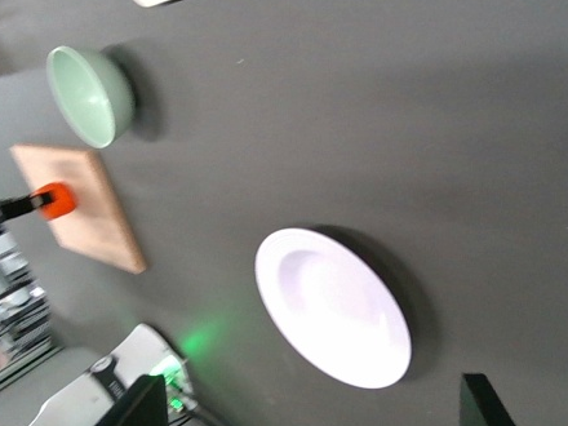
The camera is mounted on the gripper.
What's the distance to point column 263, row 316 from the camera position? Give it in cm.

74.6 centimeters

whats closer to the camera point column 550, row 407 or point column 340, row 389

point column 550, row 407

Less than 160 centimeters between the lens and point column 151, row 158? (yes/no)

yes

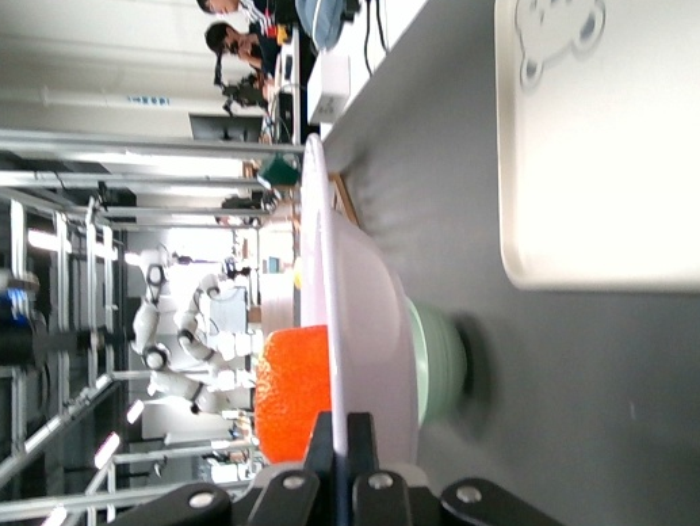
What's the distance to point column 466, row 128 from the camera position? Give it in cm.

52.9 centimeters

whats closer to the camera point column 469, row 67 or point column 605, row 502

point column 605, row 502

Less than 80 centimeters between the lens and point column 543, row 191? (yes/no)

yes

